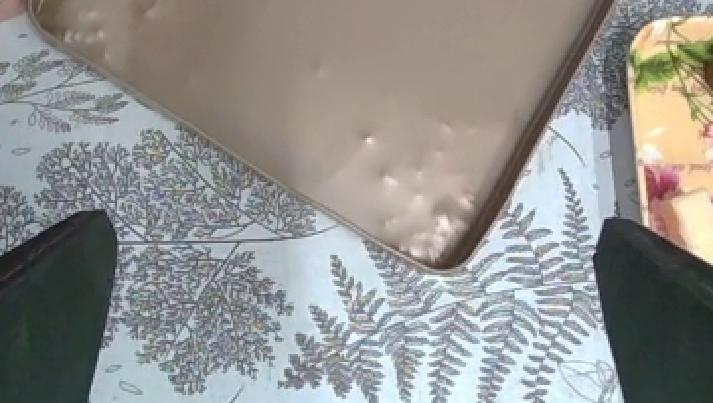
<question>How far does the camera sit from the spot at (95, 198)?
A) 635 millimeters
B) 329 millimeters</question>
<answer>B) 329 millimeters</answer>
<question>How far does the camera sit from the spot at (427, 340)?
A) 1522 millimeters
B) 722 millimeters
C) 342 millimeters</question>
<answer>C) 342 millimeters</answer>
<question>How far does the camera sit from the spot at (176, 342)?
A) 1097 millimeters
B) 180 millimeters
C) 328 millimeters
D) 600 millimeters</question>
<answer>C) 328 millimeters</answer>
